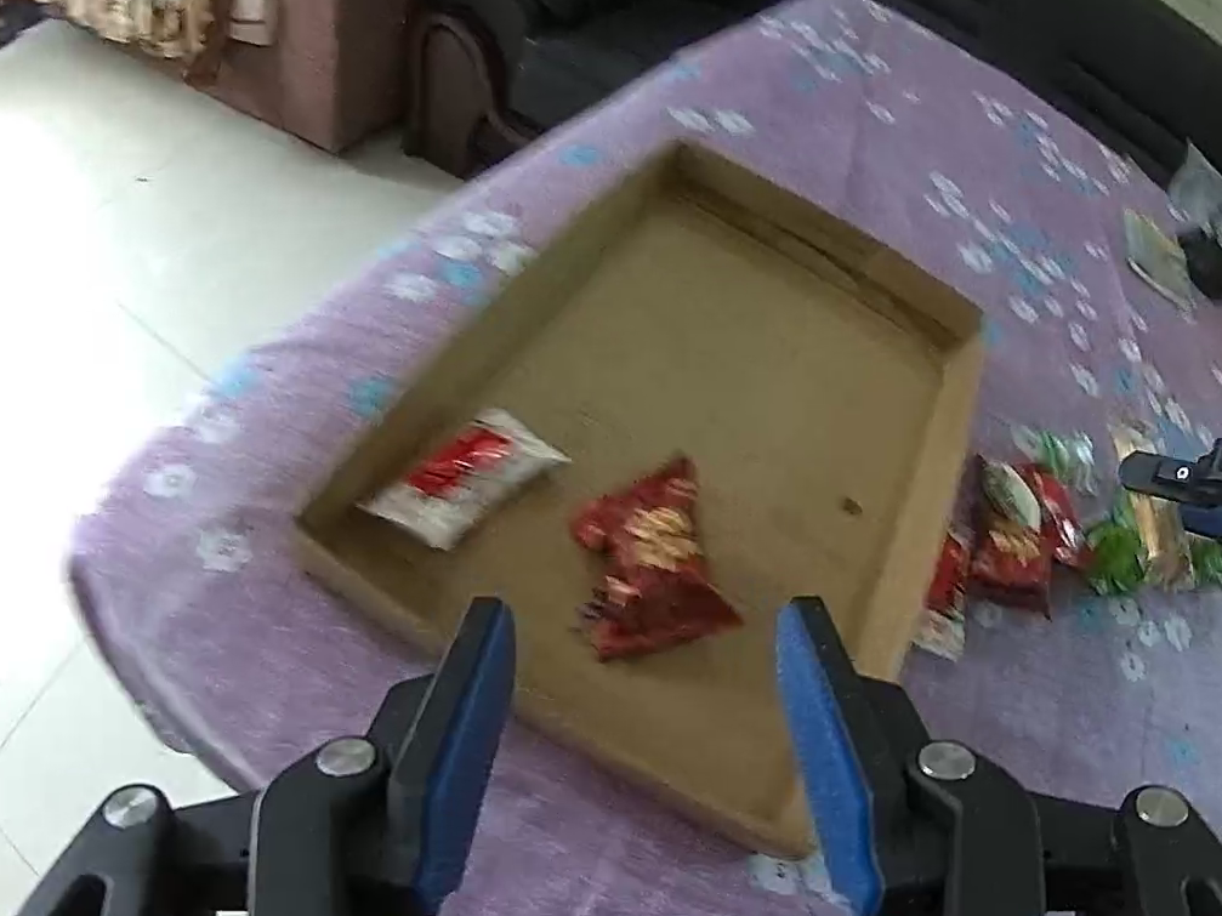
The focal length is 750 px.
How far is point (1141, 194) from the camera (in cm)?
63.9
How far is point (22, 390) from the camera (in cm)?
97.8
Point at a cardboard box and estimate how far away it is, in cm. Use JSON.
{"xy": [706, 313], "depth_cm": 37.1}
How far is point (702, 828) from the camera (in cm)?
23.1
